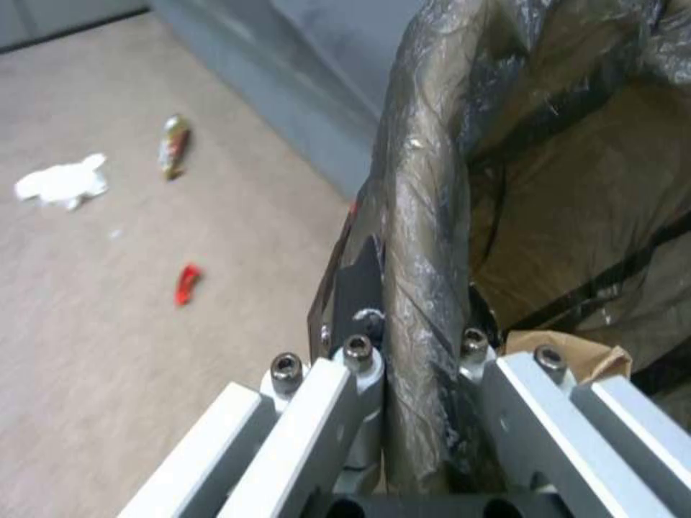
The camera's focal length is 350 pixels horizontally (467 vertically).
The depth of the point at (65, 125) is 39.6 in.
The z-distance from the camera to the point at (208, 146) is 37.0 in.
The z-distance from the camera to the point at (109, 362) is 23.2 in.
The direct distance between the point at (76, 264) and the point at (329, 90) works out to 22.5 in.
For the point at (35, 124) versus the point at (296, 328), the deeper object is the point at (35, 124).
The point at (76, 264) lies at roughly 28.2 in from the camera.
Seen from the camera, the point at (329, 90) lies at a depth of 26.9 in.
